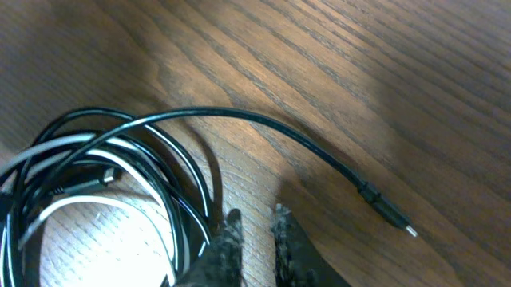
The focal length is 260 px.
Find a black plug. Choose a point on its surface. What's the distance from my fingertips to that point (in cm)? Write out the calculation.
Where the fingertips would meet: at (252, 237), depth ≈ 9.5 cm
Black plug: at (382, 206), depth ≈ 12.3 cm
Ahead = object depth − fingertip depth = 12.3 − 9.5 = 2.8 cm
Right of the fingertips ≈ 6.2 cm
Down from the fingertips ≈ -0.4 cm
Distance = √(ahead² + right² + down²) = √(2.8² + 6.2² + (-0.4)²) = 6.8 cm
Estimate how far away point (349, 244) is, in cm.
12.4
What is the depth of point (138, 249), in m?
0.131
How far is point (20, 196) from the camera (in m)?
0.128
